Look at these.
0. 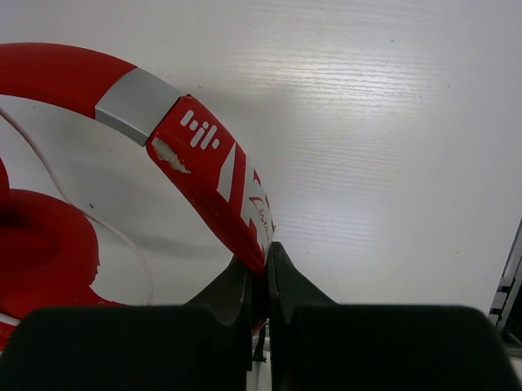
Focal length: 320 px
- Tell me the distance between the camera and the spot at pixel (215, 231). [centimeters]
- About 10.0 cm.
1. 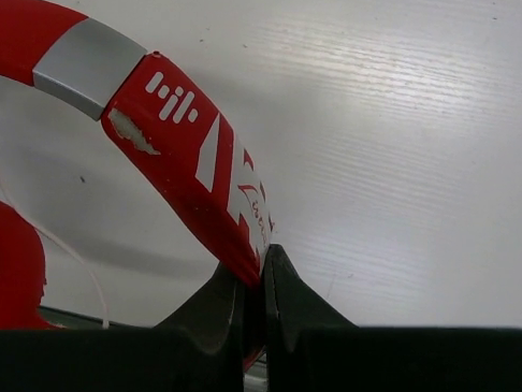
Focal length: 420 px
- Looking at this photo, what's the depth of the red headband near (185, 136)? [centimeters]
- About 8.9 cm.
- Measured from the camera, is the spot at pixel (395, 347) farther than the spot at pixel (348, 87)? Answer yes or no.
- No.
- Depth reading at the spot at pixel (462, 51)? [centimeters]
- About 27.7 cm.
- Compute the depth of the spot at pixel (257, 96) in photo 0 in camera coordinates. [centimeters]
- About 27.8 cm.
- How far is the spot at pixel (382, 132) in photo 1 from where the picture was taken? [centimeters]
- About 29.6 cm.
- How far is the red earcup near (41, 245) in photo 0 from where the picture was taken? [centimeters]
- About 16.4 cm.
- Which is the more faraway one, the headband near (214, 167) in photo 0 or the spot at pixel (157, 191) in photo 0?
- The spot at pixel (157, 191) in photo 0.
